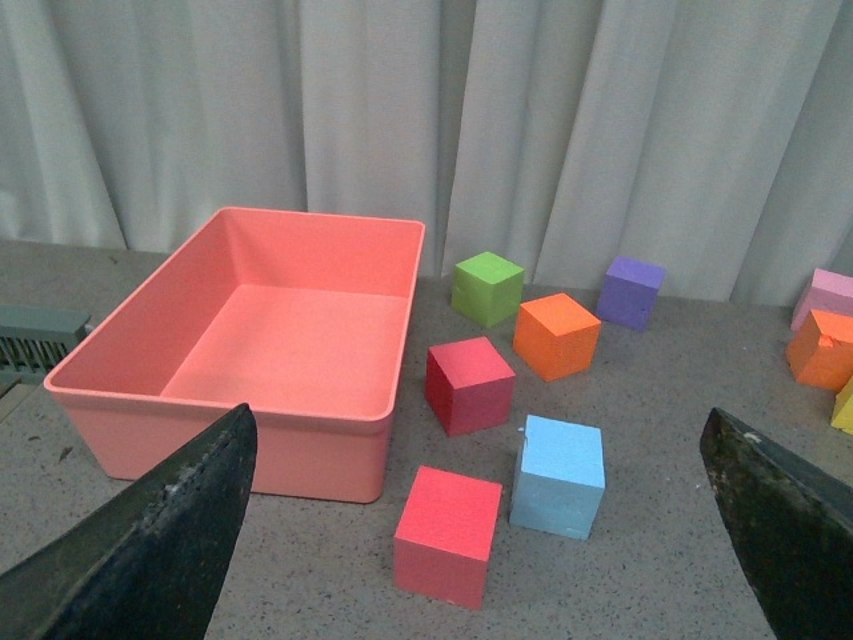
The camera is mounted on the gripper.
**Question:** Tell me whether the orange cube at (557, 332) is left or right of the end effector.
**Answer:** Right

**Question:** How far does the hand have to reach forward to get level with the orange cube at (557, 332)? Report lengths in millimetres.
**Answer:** Roughly 377 mm

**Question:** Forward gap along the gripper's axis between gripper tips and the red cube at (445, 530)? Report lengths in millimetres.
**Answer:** Roughly 150 mm

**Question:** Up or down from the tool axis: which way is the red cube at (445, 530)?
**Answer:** Down

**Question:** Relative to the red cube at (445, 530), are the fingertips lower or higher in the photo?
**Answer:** Higher

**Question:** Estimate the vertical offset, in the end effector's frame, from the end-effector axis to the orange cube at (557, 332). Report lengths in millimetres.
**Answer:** Down: 202 mm

